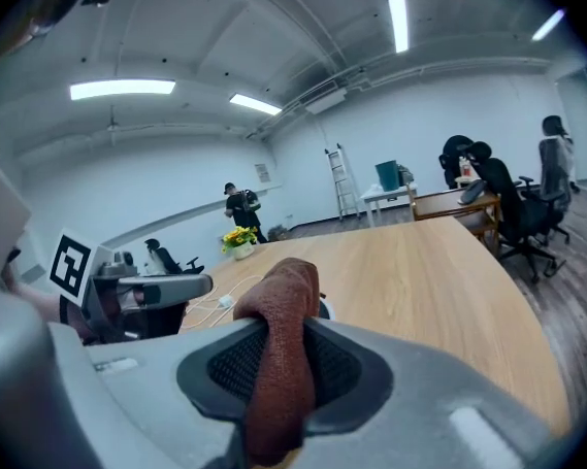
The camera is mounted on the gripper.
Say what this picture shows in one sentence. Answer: A wide-angle view from a gripper shows it holding a brown cloth item over a wooden table in an office-like room.
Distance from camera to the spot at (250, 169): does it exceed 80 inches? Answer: Yes
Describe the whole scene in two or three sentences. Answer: A gripper holds a piece of brown fabric above a light wooden table in a white-walled room with strip lights on the ceiling. A pot of yellow flowers and a white cable are on the table, and a person in dark clothes stands beyond it. Black office chairs, a ladder and a small table with a dark green bin on it are also in the room.
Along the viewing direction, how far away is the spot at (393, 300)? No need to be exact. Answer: 10 inches
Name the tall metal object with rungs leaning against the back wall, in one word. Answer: Ladder
